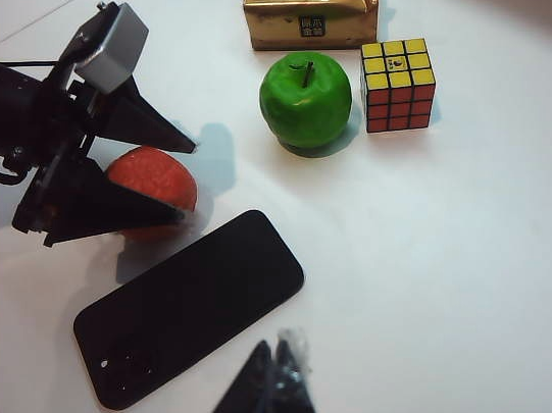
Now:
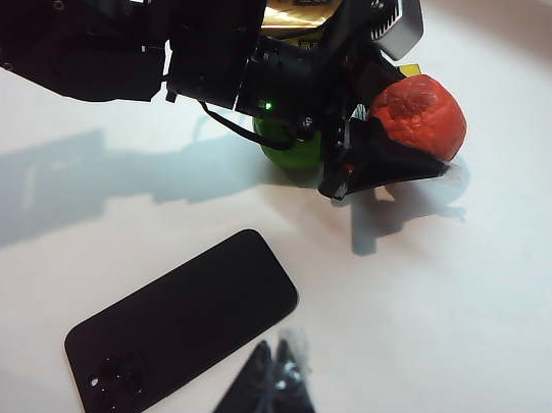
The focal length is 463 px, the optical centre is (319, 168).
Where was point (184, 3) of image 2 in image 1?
moved
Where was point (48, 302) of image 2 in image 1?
[55, 287]
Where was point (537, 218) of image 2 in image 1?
[545, 192]
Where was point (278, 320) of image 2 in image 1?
[284, 300]
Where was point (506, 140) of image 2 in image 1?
[513, 114]
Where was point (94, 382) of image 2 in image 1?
[103, 364]
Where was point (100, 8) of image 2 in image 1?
moved
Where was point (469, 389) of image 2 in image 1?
[478, 363]
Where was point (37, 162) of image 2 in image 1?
hidden
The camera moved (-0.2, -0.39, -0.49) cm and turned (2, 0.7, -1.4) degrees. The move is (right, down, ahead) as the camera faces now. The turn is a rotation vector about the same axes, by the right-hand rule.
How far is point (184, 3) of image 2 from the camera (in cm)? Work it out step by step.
Same point in image 1: it moved, so can't triangulate
Depth by eye ≈ 26.4 cm
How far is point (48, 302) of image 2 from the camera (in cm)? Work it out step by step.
Same point in image 1: (55, 287)
Lens distortion: small
Corrected for the turn = (55, 287) rotated by (-2, -0.7, 1.4) degrees = (42, 299)
Shift in x = 42 - 48 = -6 px, too small to triangulate
Depth by eye ≈ 37.1 cm
